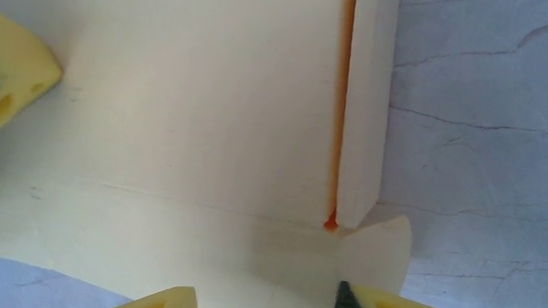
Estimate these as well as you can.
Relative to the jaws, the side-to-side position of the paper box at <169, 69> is 1 inch left.
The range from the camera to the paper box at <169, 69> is 4 inches.
